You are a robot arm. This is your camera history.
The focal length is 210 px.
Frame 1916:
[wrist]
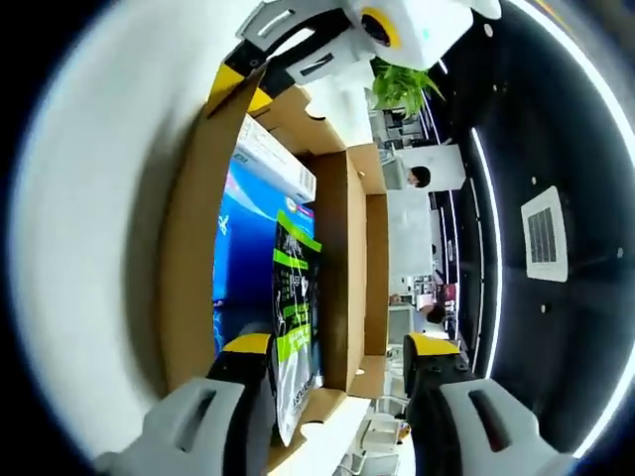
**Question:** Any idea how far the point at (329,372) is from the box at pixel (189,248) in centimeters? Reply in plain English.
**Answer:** From the point at (329,372) to the box at pixel (189,248) it is 18.4 centimeters.

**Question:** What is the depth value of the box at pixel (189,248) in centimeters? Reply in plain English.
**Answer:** The estimated depth of the box at pixel (189,248) from the camera is 9.6 centimeters.

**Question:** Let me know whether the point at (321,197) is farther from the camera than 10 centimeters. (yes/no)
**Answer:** yes

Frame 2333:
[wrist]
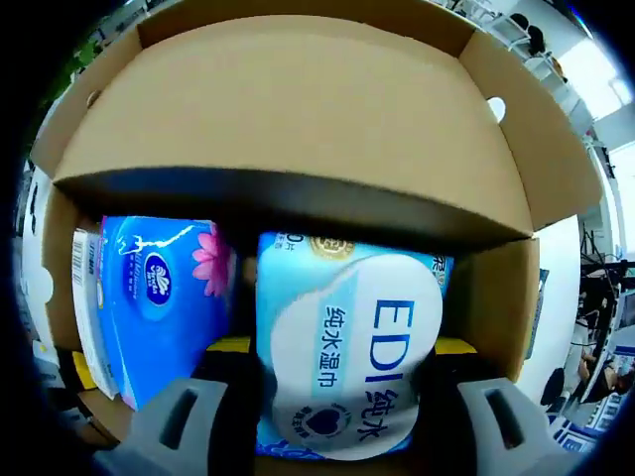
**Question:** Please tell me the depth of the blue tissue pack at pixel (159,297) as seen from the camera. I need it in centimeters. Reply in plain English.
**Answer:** Along the camera's viewing axis, the blue tissue pack at pixel (159,297) is 6.3 centimeters out.

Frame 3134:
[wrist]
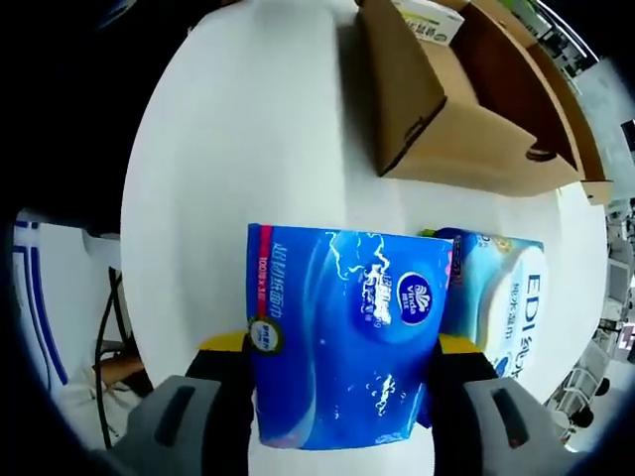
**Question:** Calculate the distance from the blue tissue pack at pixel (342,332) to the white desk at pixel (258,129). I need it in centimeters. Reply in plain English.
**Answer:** The real-world distance between the blue tissue pack at pixel (342,332) and the white desk at pixel (258,129) is approximately 15.5 centimeters.

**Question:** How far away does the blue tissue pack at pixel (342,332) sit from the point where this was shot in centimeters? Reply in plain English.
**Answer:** Measured from the camera, the blue tissue pack at pixel (342,332) is 6.8 centimeters away.

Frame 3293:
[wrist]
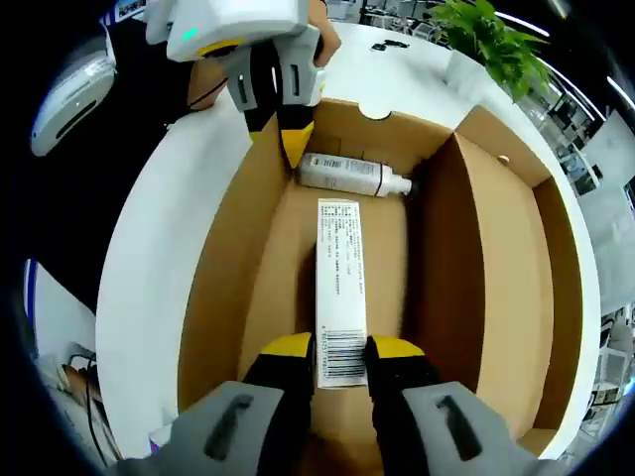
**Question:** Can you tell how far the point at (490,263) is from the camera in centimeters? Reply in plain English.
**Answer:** The distance between the lens and the point at (490,263) is 10.5 centimeters.

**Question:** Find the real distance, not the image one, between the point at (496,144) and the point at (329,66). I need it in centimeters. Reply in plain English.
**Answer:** The 3D distance between the point at (496,144) and the point at (329,66) comes to 43.1 centimeters.

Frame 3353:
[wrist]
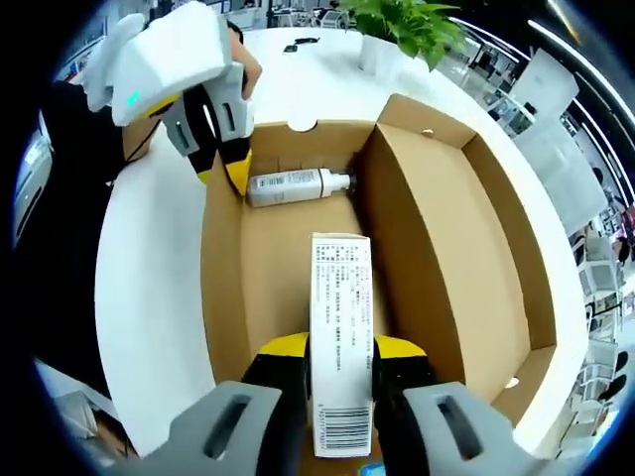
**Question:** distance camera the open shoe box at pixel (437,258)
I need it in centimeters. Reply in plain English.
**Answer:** Relative to the camera, the open shoe box at pixel (437,258) sits at a depth of 14.0 centimeters.

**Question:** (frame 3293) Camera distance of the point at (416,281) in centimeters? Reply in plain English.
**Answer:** By my estimate, the point at (416,281) is 19.0 centimeters from the camera.

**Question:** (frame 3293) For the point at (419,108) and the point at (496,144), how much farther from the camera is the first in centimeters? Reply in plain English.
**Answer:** Measured from the camera, the point at (419,108) sits behind the point at (496,144) by 17.5 centimeters.

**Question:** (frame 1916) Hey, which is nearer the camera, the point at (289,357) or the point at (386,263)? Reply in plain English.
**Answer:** When the point at (289,357) and the point at (386,263) are compared by distance to the camera, the closer is the point at (289,357).

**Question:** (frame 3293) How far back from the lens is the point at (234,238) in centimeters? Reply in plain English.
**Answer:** The point at (234,238) sits 12.7 centimeters from the camera.

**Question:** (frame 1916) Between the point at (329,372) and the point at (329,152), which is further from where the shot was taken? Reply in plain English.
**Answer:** When the point at (329,152) and the point at (329,372) are compared by camera distance, the farther is the point at (329,152).

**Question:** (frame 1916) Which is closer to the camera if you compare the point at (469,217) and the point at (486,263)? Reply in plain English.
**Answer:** Of the point at (469,217) and the point at (486,263), nearest the camera position is the point at (486,263).

